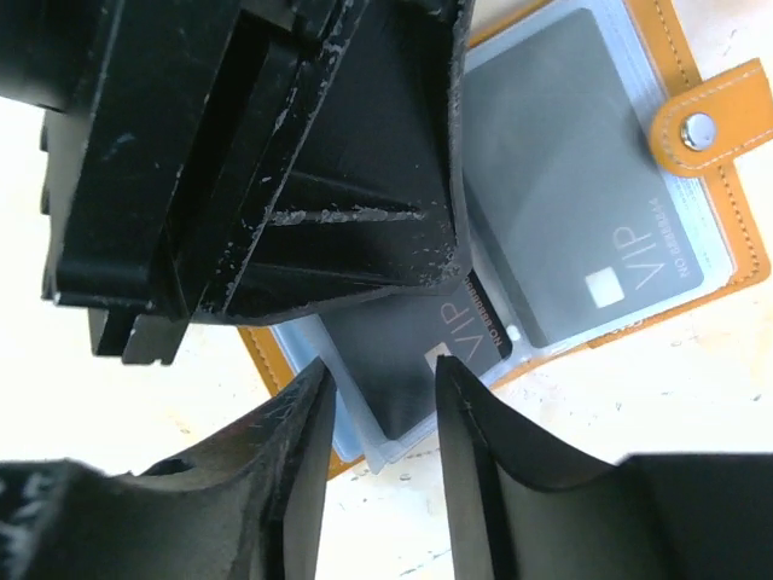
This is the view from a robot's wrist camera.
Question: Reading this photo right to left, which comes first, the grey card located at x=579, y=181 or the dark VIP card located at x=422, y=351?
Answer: the grey card

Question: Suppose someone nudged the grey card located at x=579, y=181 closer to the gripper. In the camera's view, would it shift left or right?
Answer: left

